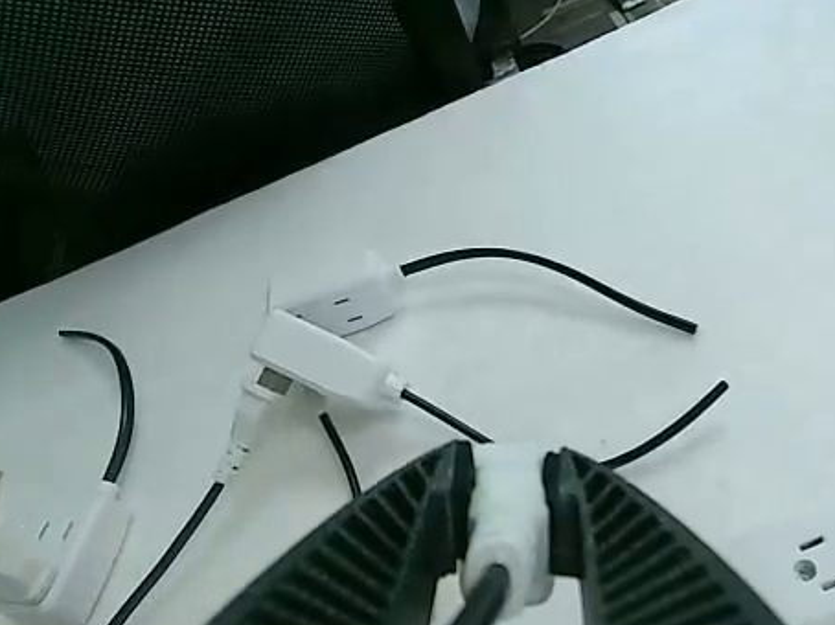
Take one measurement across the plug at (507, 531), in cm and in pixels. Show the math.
True size ≈ 1.2 cm
Edges: (469, 533), (548, 529)
Size in the image = √((548 - 469)² + (533 - 529)²) = 79 px
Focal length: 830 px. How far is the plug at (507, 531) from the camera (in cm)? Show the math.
Distance from the camera = focal length · true size / size in the image = 830 · 1.2 / 79 = 12.6 cm
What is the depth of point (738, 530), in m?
0.26
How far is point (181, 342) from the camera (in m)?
0.38
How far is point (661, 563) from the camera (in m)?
0.10
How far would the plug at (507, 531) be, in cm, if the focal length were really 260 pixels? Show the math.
Distance from the camera = focal length · true size / size in the image = 260 · 1.2 / 79 = 3.9 cm
